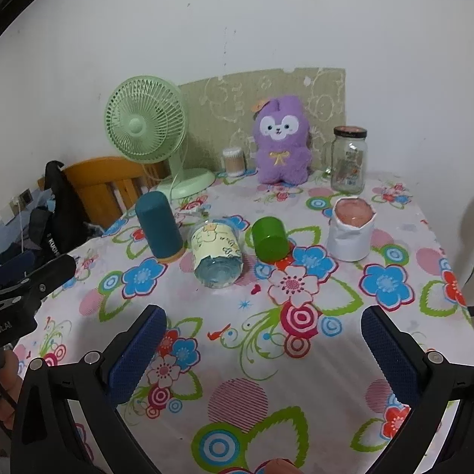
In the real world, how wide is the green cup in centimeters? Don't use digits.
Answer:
five centimetres
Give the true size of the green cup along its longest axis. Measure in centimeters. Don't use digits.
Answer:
seven centimetres
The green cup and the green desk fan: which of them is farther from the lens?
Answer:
the green desk fan
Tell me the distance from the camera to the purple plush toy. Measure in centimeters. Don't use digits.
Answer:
forty-nine centimetres
